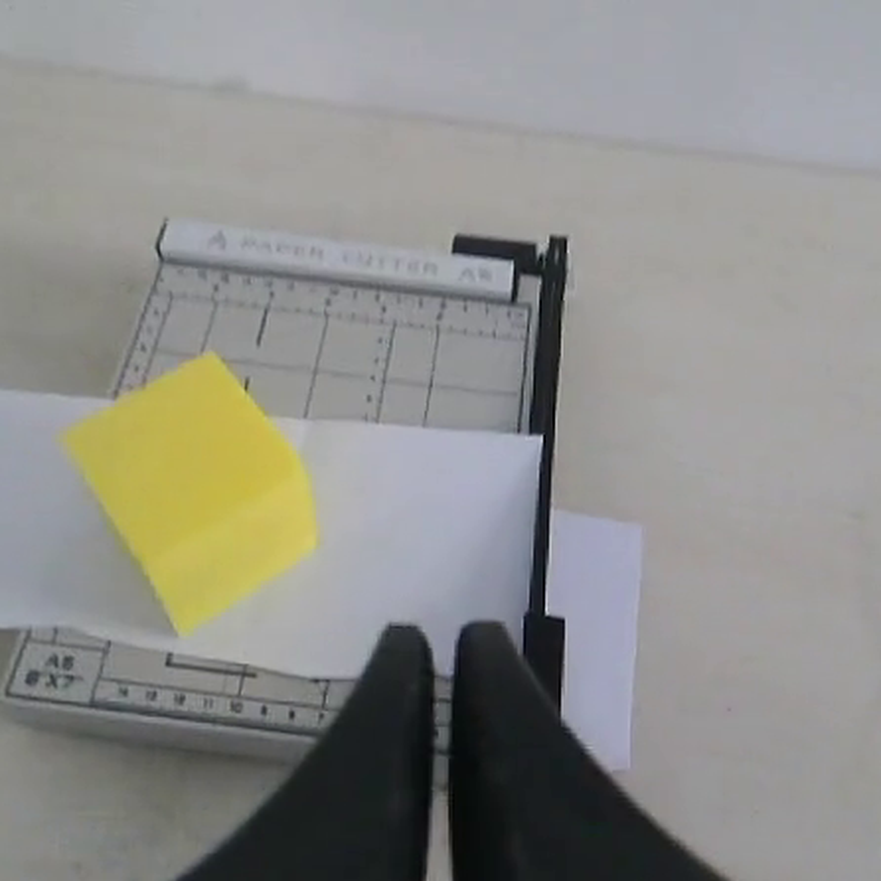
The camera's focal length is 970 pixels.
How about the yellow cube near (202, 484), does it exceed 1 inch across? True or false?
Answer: True
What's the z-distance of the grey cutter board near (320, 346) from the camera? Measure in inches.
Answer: Roughly 17.0 inches.
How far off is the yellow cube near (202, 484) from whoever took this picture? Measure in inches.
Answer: The yellow cube near (202, 484) sits about 12.8 inches away.
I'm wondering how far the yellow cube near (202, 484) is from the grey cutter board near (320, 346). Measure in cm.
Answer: About 12.2 centimeters, straight-line.
